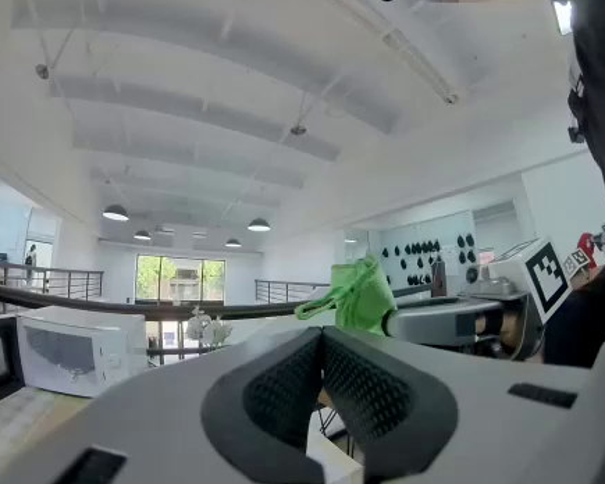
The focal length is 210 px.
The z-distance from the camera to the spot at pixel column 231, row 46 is 177.2 centimetres.
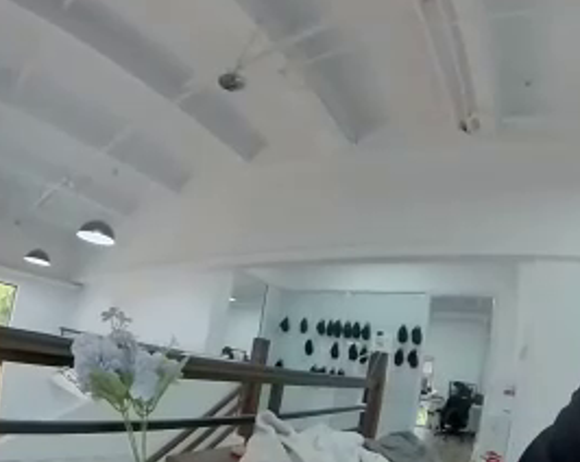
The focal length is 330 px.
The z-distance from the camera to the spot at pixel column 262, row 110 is 365.8 centimetres.
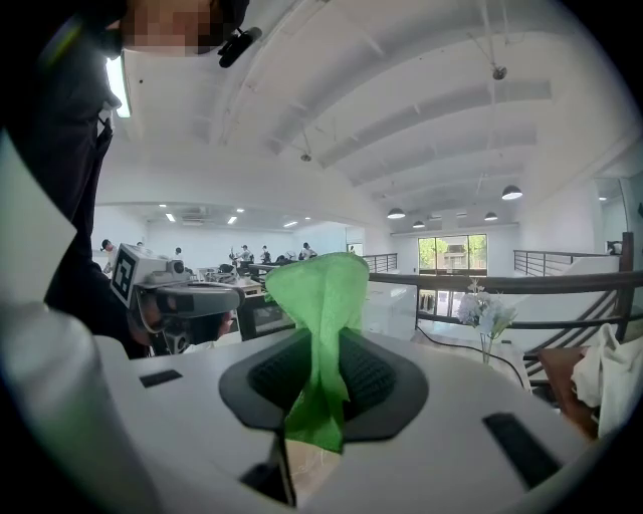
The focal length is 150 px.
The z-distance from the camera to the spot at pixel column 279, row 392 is 6.5 centimetres.
